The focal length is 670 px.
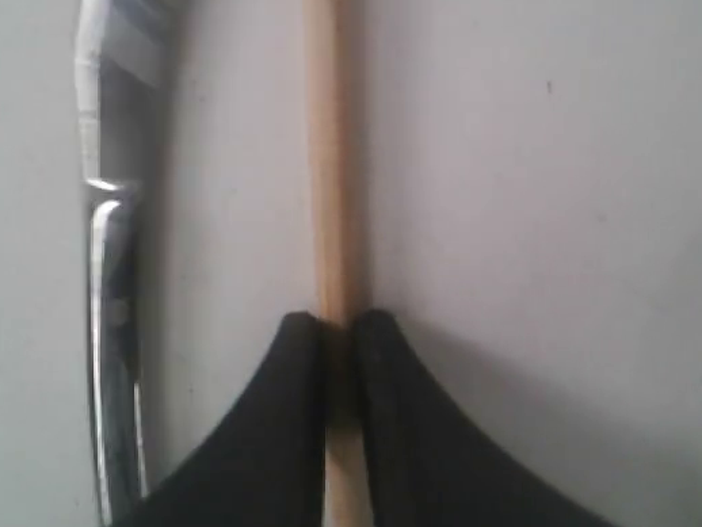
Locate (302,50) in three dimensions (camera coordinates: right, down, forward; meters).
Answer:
(-0.008, -0.036, 0.110)

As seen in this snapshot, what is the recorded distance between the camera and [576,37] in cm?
11.0

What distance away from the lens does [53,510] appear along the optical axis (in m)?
0.128

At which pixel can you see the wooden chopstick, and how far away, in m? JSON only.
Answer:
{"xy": [325, 132], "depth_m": 0.112}

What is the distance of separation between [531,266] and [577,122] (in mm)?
26

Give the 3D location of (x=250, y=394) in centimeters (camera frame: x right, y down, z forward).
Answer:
(-1.6, 2.0, 10.5)

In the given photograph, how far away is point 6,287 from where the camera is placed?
0.118 meters

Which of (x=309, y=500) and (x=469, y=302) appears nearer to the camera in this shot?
(x=309, y=500)

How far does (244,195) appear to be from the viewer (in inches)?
4.52

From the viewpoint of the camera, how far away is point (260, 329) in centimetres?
12.0

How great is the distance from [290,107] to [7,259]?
0.057 m

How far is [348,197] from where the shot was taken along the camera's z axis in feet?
0.378

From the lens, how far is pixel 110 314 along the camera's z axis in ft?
0.386

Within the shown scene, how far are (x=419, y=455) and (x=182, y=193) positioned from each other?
60 millimetres

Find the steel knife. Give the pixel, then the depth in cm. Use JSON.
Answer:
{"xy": [113, 267], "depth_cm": 11.6}

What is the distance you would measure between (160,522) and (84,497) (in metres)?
0.067

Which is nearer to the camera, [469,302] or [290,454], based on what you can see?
[290,454]

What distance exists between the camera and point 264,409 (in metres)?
0.097

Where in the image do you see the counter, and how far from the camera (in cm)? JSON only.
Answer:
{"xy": [572, 199], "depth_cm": 11.7}
